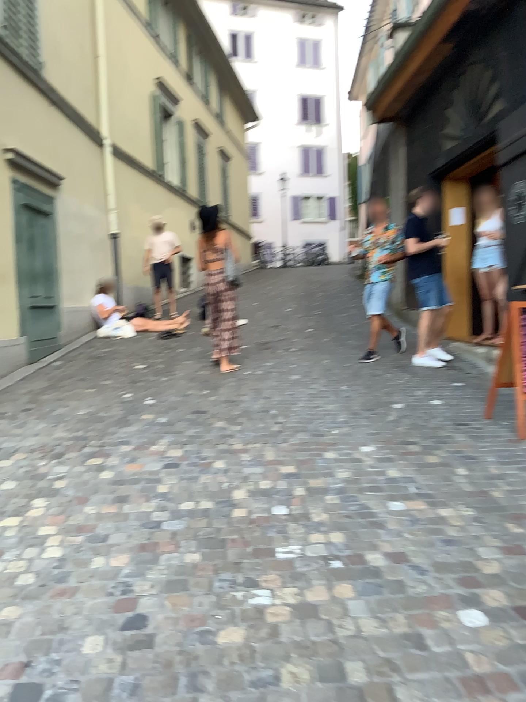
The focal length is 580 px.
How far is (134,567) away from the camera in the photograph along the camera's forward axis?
2434mm

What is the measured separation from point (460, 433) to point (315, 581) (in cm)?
207

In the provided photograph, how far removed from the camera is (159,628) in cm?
207

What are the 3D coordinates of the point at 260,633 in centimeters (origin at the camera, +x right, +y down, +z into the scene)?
(-1, 101, 204)

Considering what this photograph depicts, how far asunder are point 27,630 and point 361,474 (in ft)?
6.28

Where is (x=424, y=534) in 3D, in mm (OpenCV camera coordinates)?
(742, 872, 2656)

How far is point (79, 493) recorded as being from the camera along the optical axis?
10.2 ft

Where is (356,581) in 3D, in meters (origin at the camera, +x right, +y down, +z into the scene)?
(0.38, 0.95, 2.32)

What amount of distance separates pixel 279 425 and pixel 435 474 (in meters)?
1.30

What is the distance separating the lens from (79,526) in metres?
2.77

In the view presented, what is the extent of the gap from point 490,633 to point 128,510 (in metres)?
1.73

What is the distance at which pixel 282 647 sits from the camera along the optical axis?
1966 mm

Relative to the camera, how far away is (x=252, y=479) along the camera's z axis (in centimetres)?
330

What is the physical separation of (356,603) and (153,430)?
7.48ft

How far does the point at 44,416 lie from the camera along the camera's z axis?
4.45 metres

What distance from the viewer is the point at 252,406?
15.6ft

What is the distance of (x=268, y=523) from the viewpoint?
2.79 m

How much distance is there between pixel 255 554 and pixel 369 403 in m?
2.48
